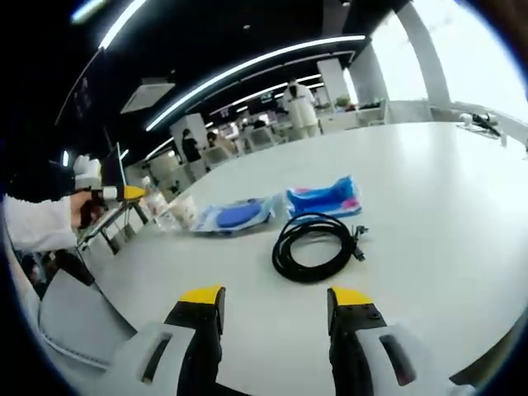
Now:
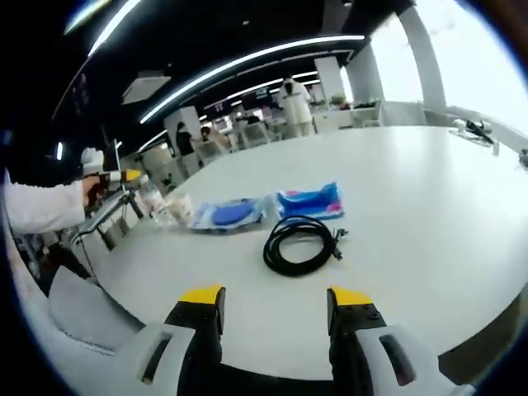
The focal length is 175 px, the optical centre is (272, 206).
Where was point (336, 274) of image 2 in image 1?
[353, 278]
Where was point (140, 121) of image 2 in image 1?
[146, 129]
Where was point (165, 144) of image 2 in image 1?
[172, 152]
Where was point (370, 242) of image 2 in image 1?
[391, 239]
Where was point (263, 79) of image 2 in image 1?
[267, 84]
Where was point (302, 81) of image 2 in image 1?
[306, 84]
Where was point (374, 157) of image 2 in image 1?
[385, 153]
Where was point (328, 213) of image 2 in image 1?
[343, 210]
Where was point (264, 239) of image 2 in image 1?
[273, 241]
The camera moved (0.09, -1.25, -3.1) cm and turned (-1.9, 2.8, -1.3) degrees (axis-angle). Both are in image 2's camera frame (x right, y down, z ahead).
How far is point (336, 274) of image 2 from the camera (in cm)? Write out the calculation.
In image 1: (353, 278)
Lens distortion: too large to triangulate
Depth by eye ≈ 20.6 cm
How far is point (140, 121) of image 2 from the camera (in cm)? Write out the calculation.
In image 1: (146, 129)
Lens distortion: too large to triangulate
Depth by eye ≈ 338.7 cm
